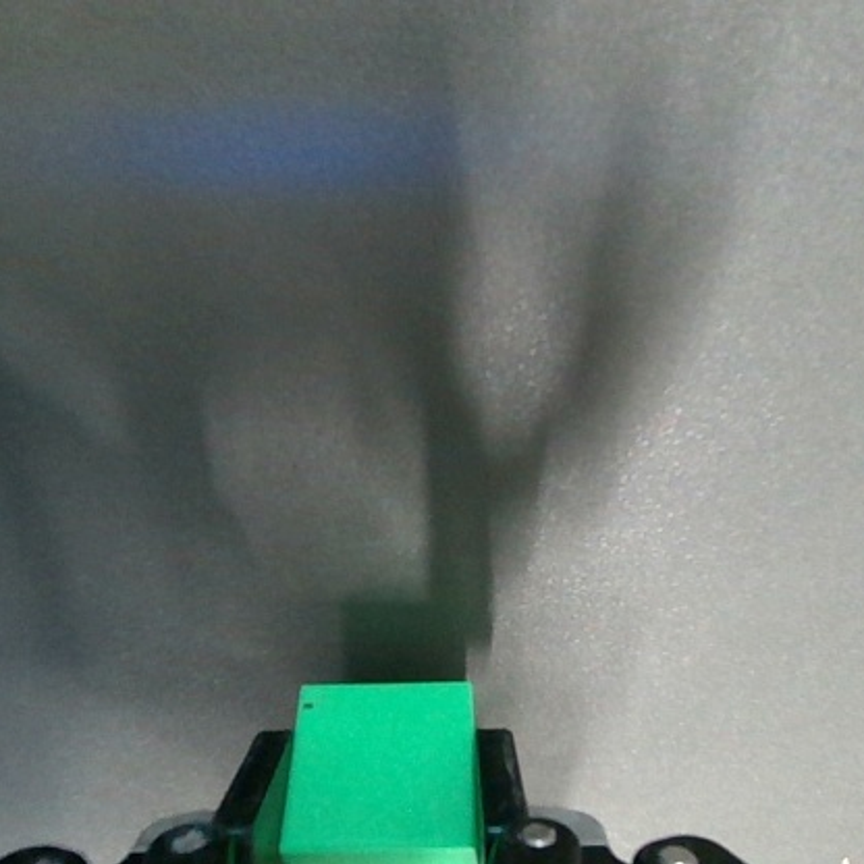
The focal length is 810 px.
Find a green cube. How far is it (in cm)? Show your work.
Location: (381, 825)
Endpoints: (286, 809), (477, 805)
Size in pixels = √((477 − 286)² + (809 − 805)²) = 191 px
Actual size ≈ 3.3 cm
Distance = focal length × actual size / size in pixels = 810 × 3.3 / 191 = 14.0 cm
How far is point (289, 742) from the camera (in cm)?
15.6
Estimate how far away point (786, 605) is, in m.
0.16
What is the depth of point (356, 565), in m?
0.16
